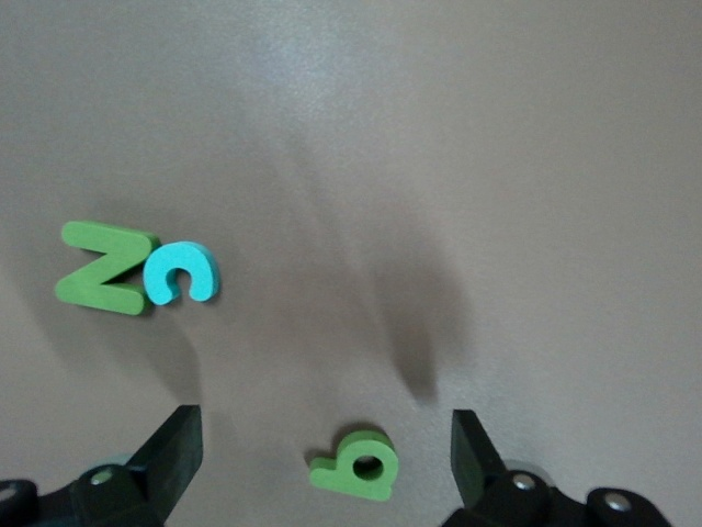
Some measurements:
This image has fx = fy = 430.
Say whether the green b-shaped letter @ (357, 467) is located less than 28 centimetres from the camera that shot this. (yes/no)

yes

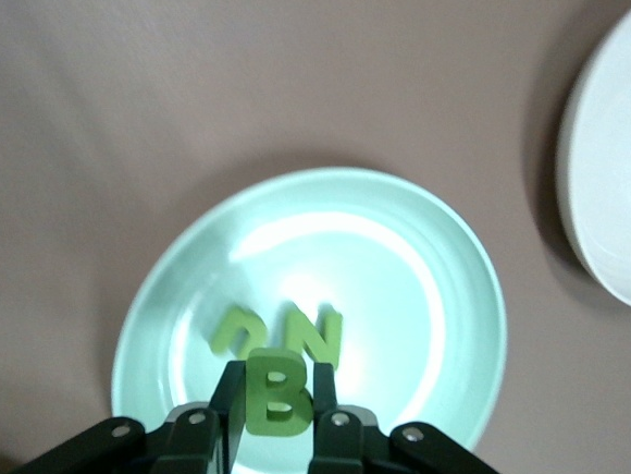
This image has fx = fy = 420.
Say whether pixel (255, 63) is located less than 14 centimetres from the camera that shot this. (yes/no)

no

